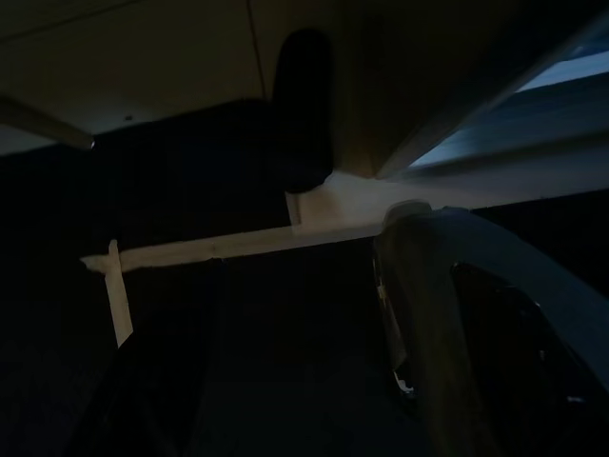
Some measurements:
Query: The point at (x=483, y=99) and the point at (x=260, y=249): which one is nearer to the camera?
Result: The point at (x=483, y=99).
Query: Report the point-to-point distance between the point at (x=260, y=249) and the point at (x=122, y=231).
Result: 5.9 in.
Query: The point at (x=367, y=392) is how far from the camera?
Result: 14.9 in.
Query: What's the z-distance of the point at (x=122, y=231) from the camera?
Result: 16.0 in.
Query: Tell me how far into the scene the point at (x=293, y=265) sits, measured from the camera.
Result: 15.2 in.
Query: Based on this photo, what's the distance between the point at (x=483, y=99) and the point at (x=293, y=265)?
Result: 11.2 in.
